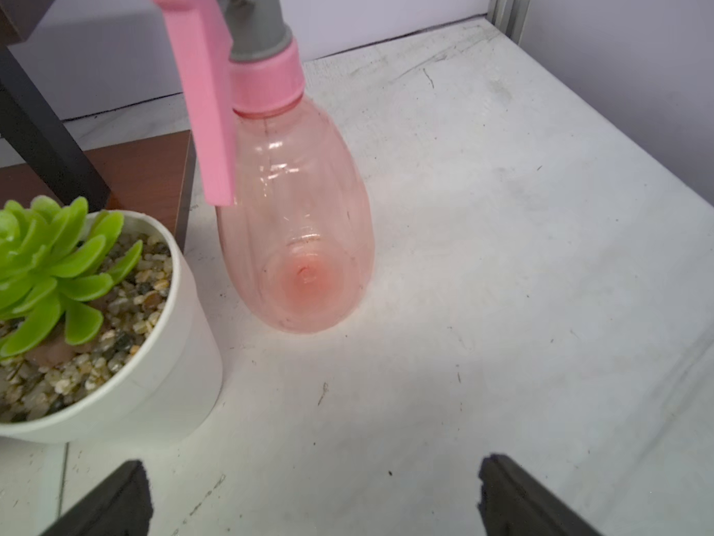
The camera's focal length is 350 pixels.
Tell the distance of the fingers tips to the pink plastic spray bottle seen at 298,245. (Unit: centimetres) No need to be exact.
roughly 9 centimetres
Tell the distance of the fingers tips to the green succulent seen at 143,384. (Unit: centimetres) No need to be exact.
roughly 7 centimetres
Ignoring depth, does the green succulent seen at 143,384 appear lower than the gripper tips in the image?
no
